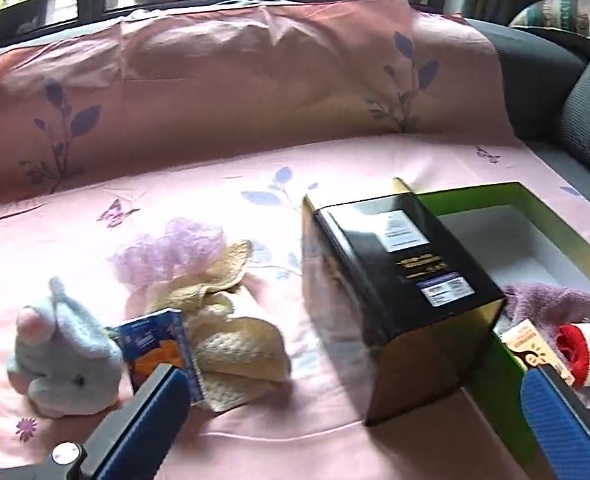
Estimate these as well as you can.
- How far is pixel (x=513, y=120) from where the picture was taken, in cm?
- ~73.8 cm
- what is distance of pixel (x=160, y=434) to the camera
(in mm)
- ~94 mm
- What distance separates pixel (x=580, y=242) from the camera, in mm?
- ~354 mm
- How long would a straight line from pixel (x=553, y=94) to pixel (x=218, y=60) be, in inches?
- ~28.9 in
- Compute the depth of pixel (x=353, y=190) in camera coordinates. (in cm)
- ~52.1 cm
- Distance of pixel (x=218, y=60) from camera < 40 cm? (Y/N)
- N
